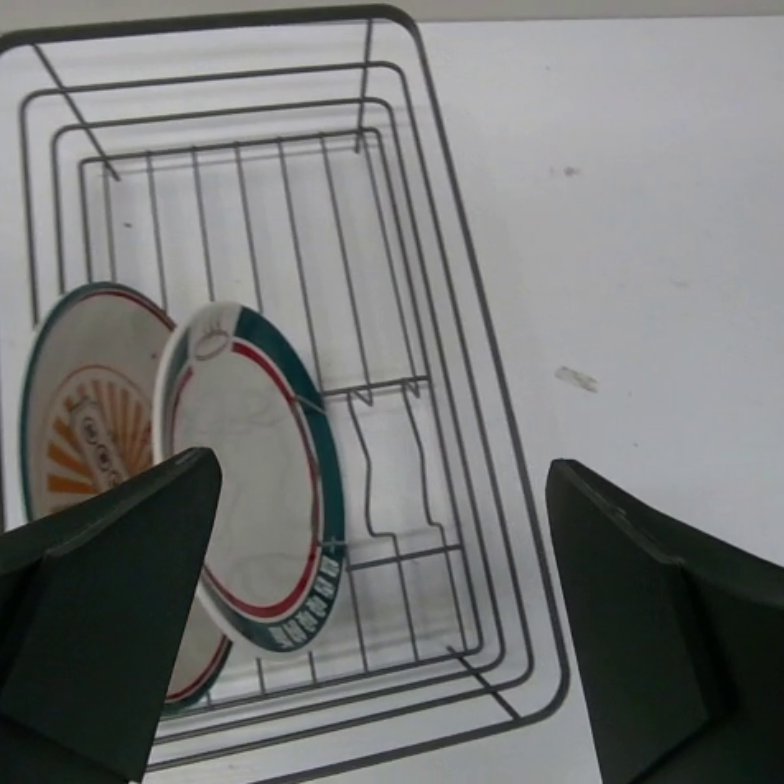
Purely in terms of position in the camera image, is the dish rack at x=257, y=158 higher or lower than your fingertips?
higher
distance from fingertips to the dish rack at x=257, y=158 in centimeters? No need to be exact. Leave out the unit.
39
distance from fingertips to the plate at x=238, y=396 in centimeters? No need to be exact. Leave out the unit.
21
